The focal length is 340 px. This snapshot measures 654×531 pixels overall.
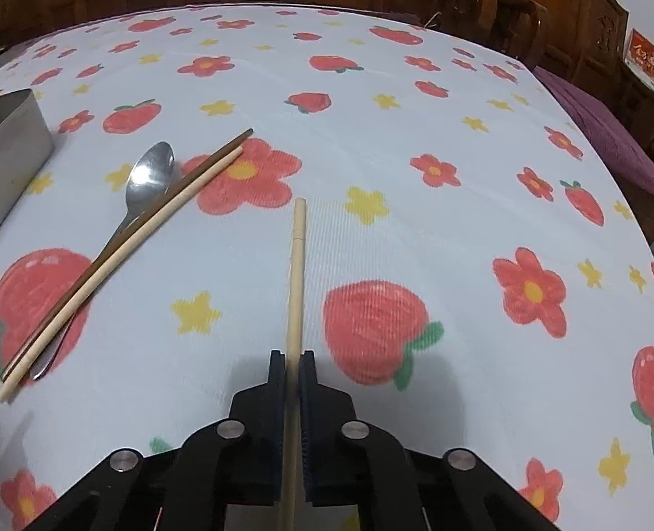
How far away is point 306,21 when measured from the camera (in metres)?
0.406

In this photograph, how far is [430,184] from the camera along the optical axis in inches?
8.02

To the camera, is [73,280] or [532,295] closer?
[73,280]

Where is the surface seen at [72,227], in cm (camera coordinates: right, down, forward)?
(-14.3, -2.3, 15.3)

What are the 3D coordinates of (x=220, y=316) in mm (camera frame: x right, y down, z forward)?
(-44, 21, 137)

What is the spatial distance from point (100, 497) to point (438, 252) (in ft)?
0.566

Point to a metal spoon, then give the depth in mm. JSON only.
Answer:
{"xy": [152, 177], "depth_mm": 160}

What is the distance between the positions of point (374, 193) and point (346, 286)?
0.215ft

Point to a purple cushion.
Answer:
(610, 138)

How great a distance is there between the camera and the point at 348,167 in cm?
20.3

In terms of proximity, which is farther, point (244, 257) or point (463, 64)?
point (463, 64)

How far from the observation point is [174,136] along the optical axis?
0.207 metres

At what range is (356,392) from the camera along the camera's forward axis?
0.126m

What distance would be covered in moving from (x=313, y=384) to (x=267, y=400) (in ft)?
0.055

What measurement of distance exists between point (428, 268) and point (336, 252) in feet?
0.153

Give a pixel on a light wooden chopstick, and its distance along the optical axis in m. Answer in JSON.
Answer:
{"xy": [296, 271], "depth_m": 0.154}

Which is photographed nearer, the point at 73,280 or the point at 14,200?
the point at 73,280

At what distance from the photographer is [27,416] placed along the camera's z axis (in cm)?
9.4

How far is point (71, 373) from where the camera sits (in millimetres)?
110

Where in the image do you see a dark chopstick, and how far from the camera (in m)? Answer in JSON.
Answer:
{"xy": [205, 163], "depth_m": 0.186}

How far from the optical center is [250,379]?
124 millimetres
